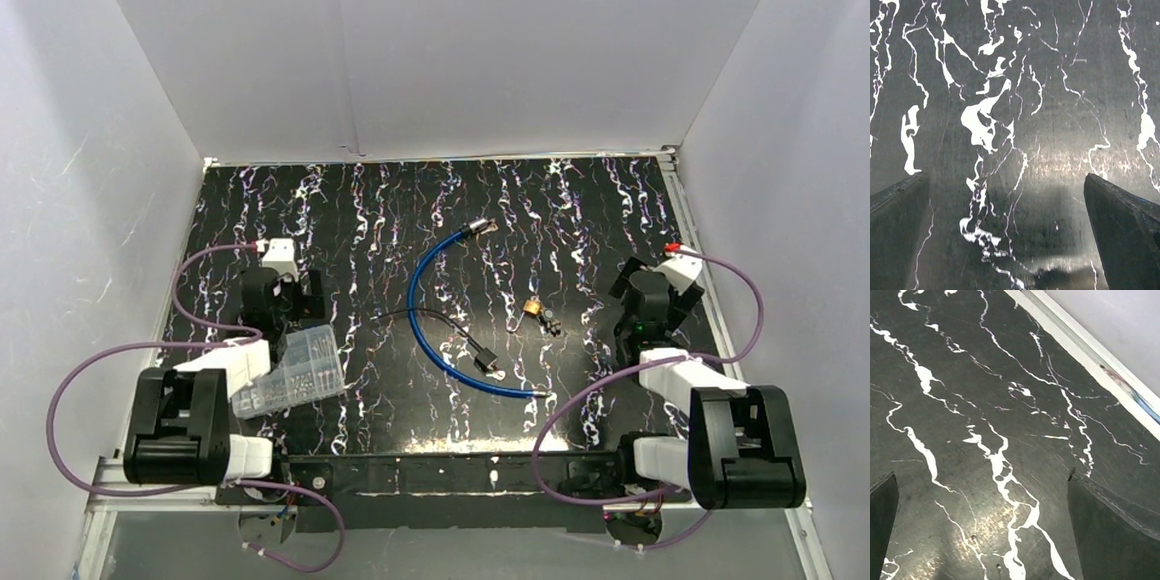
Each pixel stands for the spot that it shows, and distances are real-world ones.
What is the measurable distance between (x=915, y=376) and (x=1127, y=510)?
0.213 m

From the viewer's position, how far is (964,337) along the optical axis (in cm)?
28.3

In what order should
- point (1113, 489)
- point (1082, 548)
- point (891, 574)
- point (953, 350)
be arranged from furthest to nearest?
point (953, 350) → point (1113, 489) → point (891, 574) → point (1082, 548)

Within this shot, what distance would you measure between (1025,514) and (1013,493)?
1.7 cm

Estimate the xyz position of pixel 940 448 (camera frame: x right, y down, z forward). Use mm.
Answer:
(-57, 10, 240)

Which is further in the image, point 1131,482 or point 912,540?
point 1131,482

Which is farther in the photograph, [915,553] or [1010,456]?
[1010,456]

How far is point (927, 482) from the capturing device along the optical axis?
23.0 cm

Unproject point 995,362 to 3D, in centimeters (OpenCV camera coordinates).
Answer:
(-1.7, -6.1, 27.4)

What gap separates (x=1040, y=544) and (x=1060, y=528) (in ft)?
0.059

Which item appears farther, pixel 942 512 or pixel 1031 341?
pixel 1031 341

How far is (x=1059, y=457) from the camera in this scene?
0.243 m

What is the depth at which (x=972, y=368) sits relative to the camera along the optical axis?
0.270 metres

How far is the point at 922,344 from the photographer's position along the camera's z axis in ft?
0.912

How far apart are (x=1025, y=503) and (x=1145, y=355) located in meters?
0.172

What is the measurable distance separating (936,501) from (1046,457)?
0.281ft

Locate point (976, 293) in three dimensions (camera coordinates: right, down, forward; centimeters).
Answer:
(-3.7, -13.3, 30.4)

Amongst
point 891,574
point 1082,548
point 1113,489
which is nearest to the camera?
point 1082,548

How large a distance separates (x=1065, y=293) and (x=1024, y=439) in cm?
16.9

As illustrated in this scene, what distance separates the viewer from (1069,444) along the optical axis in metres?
0.248

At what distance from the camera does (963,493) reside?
228 mm

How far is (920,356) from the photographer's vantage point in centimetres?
27.3

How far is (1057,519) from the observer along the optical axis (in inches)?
8.86
